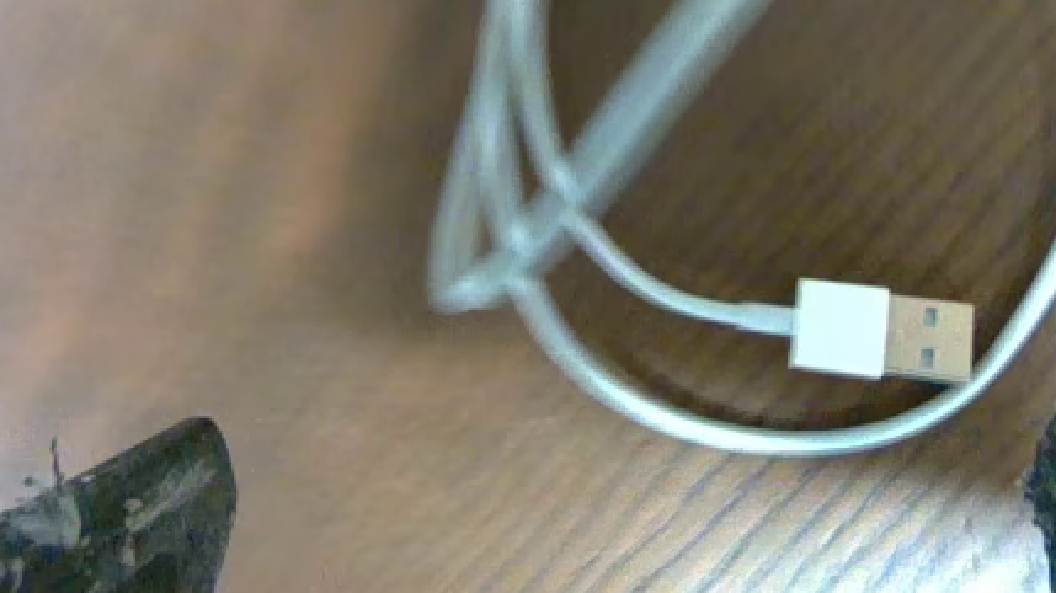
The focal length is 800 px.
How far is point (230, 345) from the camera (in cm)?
16.6
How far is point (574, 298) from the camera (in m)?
0.144
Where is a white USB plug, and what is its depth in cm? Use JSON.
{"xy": [875, 333], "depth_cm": 12.8}
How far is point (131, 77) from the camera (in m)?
0.175
